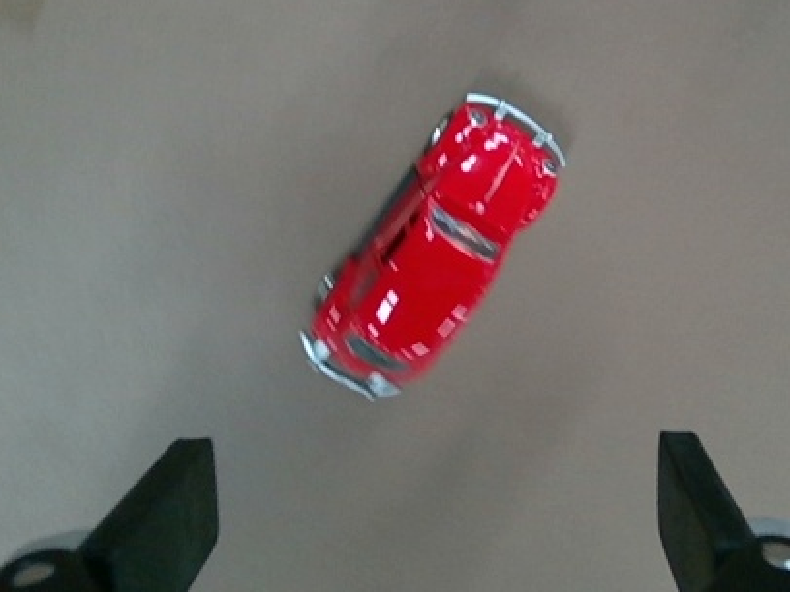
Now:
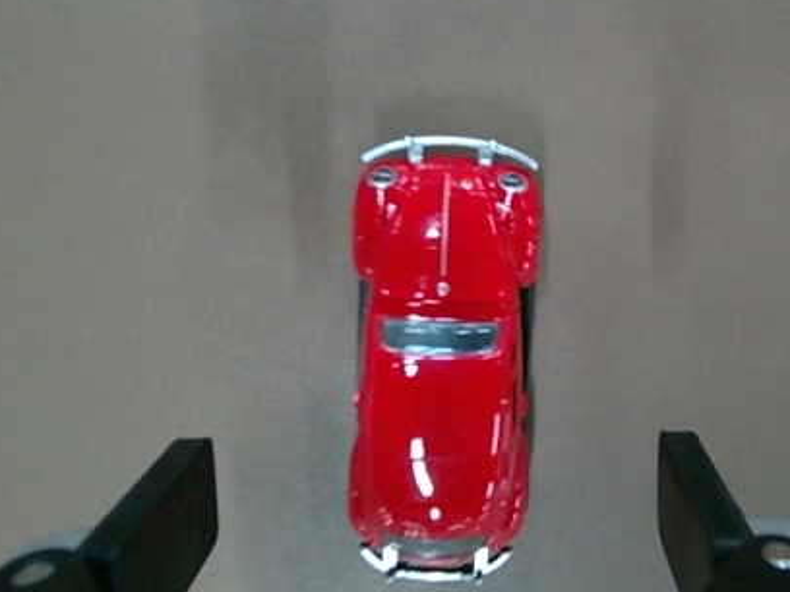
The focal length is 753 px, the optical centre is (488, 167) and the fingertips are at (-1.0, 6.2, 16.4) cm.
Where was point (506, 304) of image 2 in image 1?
[507, 238]
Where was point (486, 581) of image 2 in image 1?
[374, 400]
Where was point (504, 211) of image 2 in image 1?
[536, 182]
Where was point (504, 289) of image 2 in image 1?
[511, 229]
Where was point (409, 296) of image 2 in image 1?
[458, 201]
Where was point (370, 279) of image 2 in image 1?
[432, 176]
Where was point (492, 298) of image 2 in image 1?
[503, 231]
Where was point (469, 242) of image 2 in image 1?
[510, 190]
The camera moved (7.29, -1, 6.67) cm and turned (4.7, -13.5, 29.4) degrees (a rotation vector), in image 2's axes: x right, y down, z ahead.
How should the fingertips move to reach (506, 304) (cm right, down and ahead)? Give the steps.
Same point in image 1: (507, 238)
Lens distortion: small
Without the rotation = (507, 238) rotated by (-4.7, 13.5, -29.4) degrees = (733, 237)
Shift in x = 733 - 506 = 227 px
Pixels from centre = 733 - 488 = 245 px
Depth = (focal length * move right - pixels from centre * move ahead) / shift = (753 * 7.29 - 245 * 6.67) / 227 = (5489.37 - 1634.15) / 227 = 3855.22 / 227 = 17.0 cm
Right of the camera = (x - centre x) * depth / focal length = (506 - 488) * 17.0 / 753 = 0.4 cm
Down from the camera = (y - centre y) * depth / focal length = (304 - 167) * 17.0 / 753 = 3.1 cm
From the fingertips = (right, down, depth) - fingertips = (0.4, 3.1, 17.0) - (-1.0, 6.2, 16.4) = (1.4, -3.1, 0.6) cm
Between the fingers? no
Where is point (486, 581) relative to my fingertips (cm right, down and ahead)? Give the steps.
Same point in image 1: (374, 400)
Lens distortion: small
Without the rotation = (374, 400) rotated by (-4.7, 13.5, -29.4) degrees = (695, 452)
Shift in x = 695 - 486 = 209 px
Pixels from centre = 695 - 488 = 207 px
Depth = (focal length * move right - pixels from centre * move ahead) / shift = (753 * 7.29 - 207 * 6.67) / 209 = (5489.37 - 1380.69) / 209 = 4108.68 / 209 = 19.7 cm
Right of the camera ≈ 0.0 cm
Down from the camera ≈ 11.0 cm
From the fingertips = (right, down, depth) - fingertips = (0.0, 11.0, 19.7) - (-1.0, 6.2, 16.4) = (1.0, 4.8, 3.3) cm
Between the fingers? no
